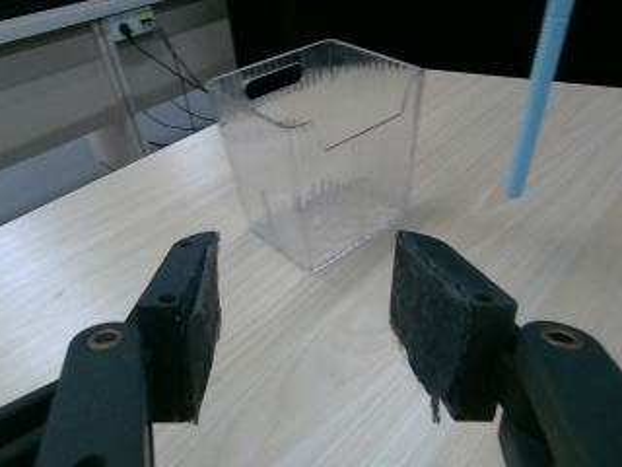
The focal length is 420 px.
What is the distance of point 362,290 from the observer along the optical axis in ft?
0.872

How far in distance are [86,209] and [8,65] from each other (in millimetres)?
1103

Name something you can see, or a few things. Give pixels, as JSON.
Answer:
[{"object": "box", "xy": [323, 146]}, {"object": "toothbrush handle", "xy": [533, 96]}]

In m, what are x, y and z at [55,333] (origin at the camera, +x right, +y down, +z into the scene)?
(-0.165, 0.065, 0.257)

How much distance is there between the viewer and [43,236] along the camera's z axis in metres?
0.351

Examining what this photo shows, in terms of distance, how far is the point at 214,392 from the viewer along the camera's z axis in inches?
8.47

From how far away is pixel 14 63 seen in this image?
3.748ft

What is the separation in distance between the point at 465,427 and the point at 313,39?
3.949ft

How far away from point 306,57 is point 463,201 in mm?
160

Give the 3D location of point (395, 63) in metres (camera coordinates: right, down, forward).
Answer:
(0.053, -0.109, 0.275)

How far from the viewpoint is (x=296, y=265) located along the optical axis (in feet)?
0.950

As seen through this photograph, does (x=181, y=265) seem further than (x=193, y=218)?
No

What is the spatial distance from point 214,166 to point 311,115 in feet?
0.460

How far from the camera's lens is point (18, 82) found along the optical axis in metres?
1.168

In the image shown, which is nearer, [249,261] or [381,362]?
[381,362]

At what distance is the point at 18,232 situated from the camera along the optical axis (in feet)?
1.178

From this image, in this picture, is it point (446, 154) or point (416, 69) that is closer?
point (416, 69)

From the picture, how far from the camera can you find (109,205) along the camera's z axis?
0.383 m
